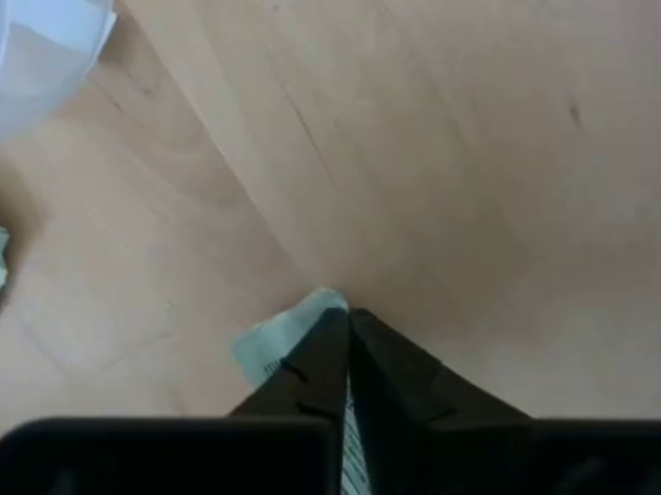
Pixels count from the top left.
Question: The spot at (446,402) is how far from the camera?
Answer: The camera depth at the spot at (446,402) is 6.3 centimeters.

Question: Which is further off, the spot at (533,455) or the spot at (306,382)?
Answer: Seen from the camera, of the spot at (533,455) and the spot at (306,382) the further one is the spot at (306,382).

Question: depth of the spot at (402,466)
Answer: Along the camera's viewing axis, the spot at (402,466) is 6.6 centimeters out.

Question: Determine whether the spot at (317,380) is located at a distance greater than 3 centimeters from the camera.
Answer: yep

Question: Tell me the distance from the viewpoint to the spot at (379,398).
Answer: The camera sees the spot at (379,398) at a depth of 7.8 centimeters.

